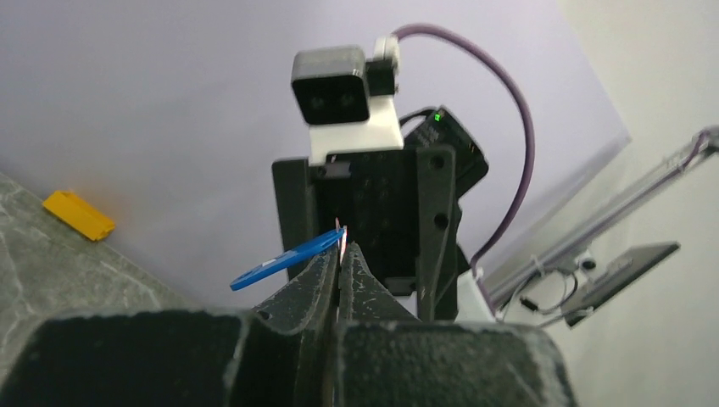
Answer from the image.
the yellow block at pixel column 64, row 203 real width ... 4.9 centimeters.
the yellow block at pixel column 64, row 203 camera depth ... 61.9 centimeters.
